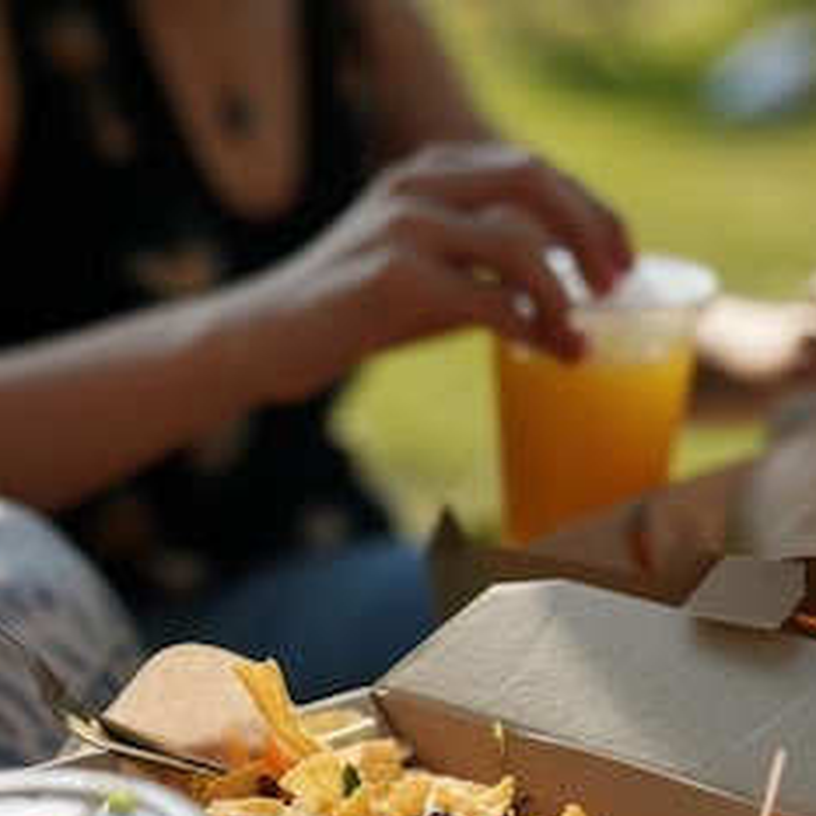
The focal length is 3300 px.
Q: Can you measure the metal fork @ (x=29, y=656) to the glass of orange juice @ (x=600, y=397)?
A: 32.6 centimetres
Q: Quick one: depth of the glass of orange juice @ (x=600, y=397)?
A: 106.5 centimetres
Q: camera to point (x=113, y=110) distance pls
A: 124.4 centimetres
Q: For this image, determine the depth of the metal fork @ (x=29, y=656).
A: 79.1 centimetres
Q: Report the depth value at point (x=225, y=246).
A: 128.8 centimetres
